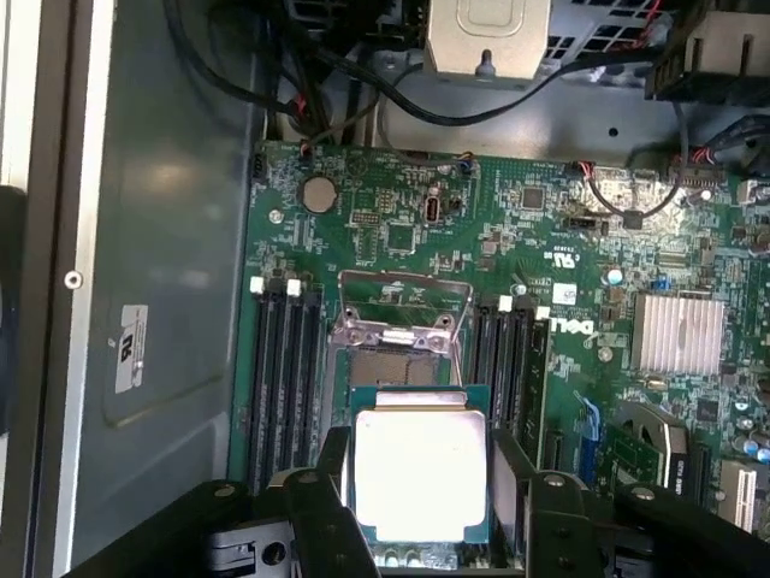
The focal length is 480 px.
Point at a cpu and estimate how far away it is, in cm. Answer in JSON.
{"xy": [419, 464], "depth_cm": 13.4}
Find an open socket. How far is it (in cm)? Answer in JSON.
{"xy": [400, 363], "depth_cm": 26.7}
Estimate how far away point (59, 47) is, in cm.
12.2
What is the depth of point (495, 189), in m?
0.272
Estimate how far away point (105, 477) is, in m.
0.157
